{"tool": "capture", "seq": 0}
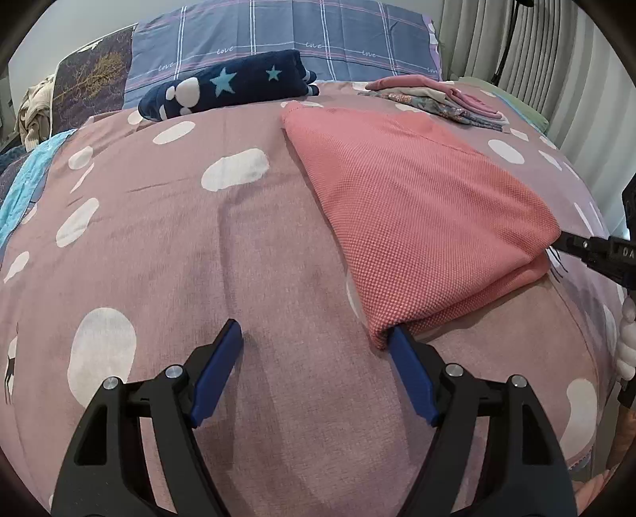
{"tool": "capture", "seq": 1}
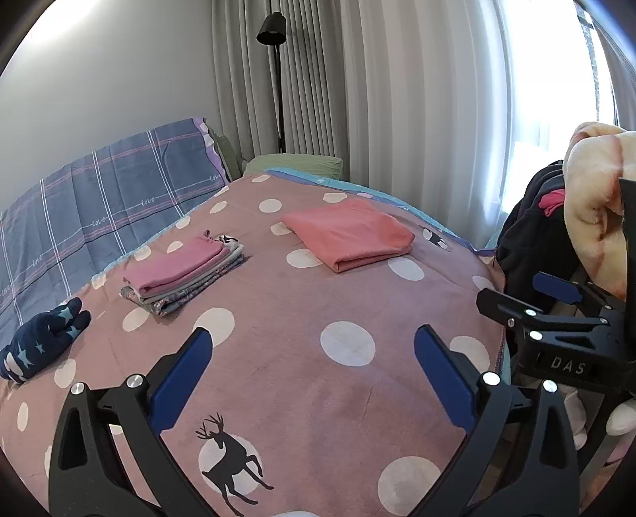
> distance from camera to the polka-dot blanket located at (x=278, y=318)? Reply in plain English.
Roughly 32 centimetres.
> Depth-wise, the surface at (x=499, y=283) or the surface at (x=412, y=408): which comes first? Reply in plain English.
That would be the surface at (x=412, y=408).
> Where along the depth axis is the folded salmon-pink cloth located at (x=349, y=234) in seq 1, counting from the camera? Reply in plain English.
Estimated at 45 centimetres.
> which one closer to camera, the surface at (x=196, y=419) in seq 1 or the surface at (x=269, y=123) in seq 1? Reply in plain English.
Closer: the surface at (x=196, y=419) in seq 1
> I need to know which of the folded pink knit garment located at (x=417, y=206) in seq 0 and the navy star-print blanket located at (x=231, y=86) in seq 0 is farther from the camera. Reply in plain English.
I'd go with the navy star-print blanket.
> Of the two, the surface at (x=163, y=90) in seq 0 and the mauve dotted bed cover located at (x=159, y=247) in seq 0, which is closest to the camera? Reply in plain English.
The mauve dotted bed cover located at (x=159, y=247) in seq 0, by the look of it.
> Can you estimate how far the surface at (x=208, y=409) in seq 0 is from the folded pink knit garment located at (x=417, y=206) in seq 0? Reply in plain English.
I'd say 15 centimetres.
